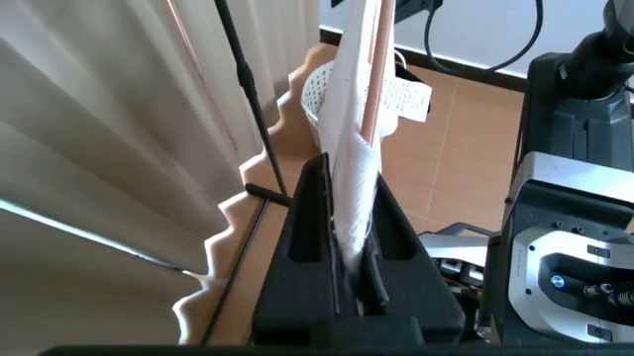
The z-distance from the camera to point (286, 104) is 1.619 m.
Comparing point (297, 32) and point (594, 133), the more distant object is point (297, 32).
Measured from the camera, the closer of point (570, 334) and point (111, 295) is point (570, 334).
